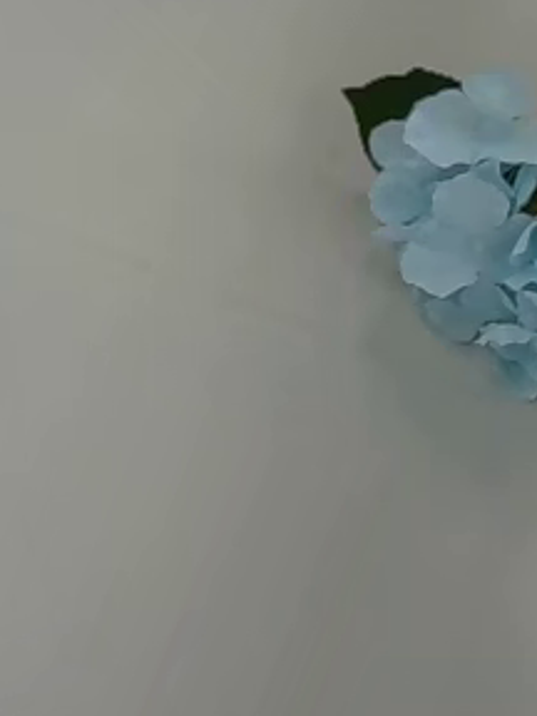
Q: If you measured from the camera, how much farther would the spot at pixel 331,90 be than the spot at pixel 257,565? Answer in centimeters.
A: roughly 14 cm
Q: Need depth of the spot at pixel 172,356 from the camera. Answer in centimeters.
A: roughly 44 cm
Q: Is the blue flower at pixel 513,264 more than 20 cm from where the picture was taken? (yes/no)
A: yes
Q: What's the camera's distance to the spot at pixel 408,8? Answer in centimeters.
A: roughly 59 cm
